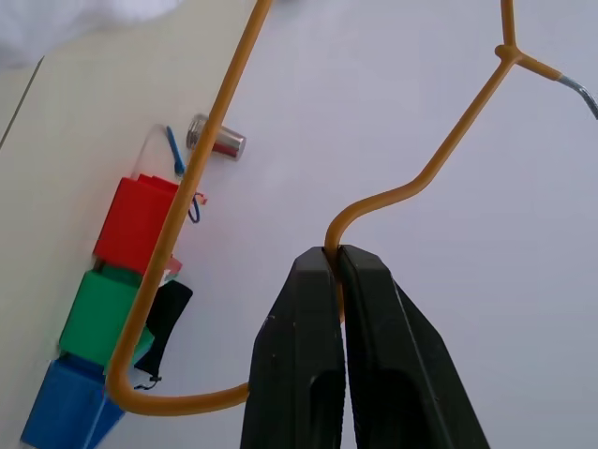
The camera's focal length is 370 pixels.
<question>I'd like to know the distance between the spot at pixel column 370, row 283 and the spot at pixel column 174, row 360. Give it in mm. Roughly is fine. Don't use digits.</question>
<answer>Six hundred twenty-six millimetres</answer>
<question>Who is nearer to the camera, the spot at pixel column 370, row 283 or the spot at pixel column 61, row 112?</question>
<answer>The spot at pixel column 370, row 283</answer>
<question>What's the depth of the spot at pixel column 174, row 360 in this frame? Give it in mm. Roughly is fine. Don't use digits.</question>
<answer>Six hundred sixteen millimetres</answer>
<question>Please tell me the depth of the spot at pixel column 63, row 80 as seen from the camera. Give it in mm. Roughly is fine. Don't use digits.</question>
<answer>Two hundred eighty millimetres</answer>
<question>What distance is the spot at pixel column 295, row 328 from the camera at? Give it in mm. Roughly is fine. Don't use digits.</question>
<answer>Sixty-four millimetres</answer>
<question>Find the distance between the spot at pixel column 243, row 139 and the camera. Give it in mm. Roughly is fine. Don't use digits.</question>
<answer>Six hundred thirty-one millimetres</answer>
